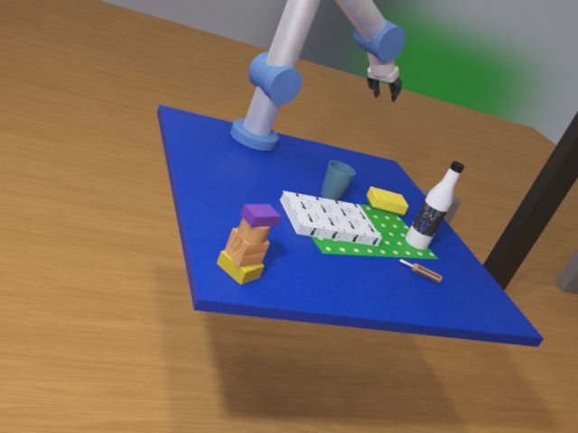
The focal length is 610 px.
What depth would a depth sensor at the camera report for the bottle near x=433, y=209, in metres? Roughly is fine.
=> 1.5 m
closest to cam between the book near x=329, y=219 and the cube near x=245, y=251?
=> the cube
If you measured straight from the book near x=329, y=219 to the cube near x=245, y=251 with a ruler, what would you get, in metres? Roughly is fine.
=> 0.4 m
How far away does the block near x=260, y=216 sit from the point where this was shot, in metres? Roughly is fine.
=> 1.1 m
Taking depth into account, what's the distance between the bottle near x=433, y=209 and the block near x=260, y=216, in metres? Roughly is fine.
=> 0.6 m
